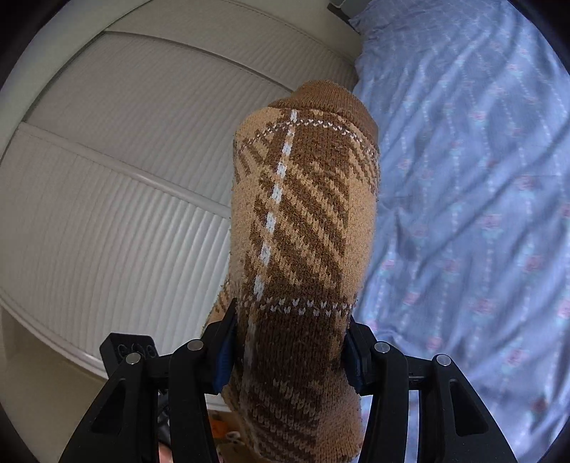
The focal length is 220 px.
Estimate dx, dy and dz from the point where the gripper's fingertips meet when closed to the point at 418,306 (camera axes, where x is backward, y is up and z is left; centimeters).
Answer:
(-9.4, -3.8, -15.6)

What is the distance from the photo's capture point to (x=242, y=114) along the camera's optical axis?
96.1 centimetres

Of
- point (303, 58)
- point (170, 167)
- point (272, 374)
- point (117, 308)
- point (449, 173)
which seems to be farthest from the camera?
point (303, 58)

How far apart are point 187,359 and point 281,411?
46mm

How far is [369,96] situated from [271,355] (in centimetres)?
64.7

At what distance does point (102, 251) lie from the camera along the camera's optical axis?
0.618 meters

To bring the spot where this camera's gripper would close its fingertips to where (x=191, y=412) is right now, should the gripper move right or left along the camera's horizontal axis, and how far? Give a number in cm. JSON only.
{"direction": "left", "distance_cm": 2.8}

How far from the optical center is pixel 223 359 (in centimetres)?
7.5

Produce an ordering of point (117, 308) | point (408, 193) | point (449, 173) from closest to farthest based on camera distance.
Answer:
point (449, 173)
point (408, 193)
point (117, 308)

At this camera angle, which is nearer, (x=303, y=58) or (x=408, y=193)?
(x=408, y=193)

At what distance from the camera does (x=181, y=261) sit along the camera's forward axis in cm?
77.5

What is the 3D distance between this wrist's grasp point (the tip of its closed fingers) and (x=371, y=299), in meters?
0.209

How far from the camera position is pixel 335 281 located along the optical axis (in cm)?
7.8

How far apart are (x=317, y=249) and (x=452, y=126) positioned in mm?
326

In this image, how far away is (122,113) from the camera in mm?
667

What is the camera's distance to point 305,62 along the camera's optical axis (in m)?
1.171

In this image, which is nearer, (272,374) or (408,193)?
(272,374)

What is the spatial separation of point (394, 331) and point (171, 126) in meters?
1.081

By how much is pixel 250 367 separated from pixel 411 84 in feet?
1.768

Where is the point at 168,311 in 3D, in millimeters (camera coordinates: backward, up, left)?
(-735, -262, 465)

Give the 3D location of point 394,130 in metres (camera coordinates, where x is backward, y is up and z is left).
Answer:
(-0.347, 0.219, -0.204)

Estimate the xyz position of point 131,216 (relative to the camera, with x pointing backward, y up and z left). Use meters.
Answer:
(-0.687, 0.110, 0.602)

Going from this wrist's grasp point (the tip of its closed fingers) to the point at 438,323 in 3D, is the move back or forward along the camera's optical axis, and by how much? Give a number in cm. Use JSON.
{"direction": "forward", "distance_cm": 6.2}

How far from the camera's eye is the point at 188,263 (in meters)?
0.789

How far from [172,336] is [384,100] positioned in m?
1.042

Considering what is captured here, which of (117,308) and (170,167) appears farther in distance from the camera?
(170,167)

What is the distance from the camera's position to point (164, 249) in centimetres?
74.5
